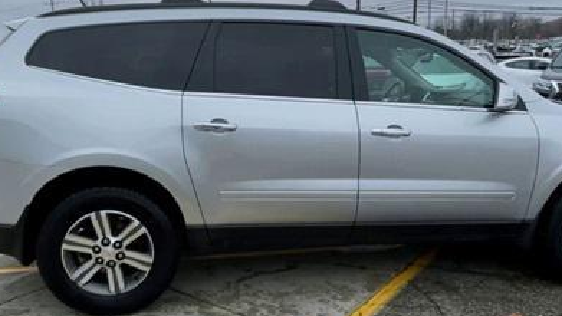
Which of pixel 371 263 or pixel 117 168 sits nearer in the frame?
pixel 117 168

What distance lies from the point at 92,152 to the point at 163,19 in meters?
0.92

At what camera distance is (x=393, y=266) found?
397 centimetres

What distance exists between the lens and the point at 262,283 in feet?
12.3

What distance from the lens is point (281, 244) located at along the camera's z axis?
11.2 ft

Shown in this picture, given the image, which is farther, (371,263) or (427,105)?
(371,263)

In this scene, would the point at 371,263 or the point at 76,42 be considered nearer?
the point at 76,42

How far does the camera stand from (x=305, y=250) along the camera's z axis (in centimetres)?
432

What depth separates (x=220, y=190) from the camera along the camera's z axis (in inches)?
127

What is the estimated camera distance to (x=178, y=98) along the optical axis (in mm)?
3174

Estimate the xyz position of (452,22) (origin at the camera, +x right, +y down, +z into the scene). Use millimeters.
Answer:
(21435, -17008, 66859)

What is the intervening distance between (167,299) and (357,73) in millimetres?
1888

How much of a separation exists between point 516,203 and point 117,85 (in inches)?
102

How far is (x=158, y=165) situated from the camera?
123 inches

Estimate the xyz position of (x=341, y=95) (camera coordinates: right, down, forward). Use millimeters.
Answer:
(370, -382, 3288)

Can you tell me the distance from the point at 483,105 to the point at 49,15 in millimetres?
2765

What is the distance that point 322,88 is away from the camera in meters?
3.30

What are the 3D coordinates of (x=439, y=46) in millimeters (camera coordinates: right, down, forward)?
(1032, -727, 3487)

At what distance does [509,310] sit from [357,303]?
0.93m

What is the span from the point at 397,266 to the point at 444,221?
67cm

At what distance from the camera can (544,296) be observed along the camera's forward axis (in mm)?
3443
